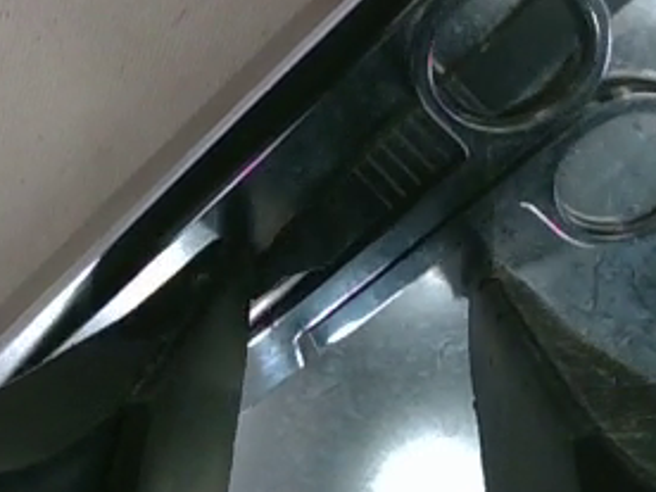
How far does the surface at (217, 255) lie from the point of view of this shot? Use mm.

138 millimetres

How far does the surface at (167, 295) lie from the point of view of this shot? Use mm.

120 millimetres

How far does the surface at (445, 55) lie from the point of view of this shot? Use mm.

131 millimetres

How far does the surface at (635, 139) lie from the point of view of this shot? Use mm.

140 millimetres

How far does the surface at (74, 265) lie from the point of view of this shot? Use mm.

151 millimetres

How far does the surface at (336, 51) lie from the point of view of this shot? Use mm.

131 millimetres

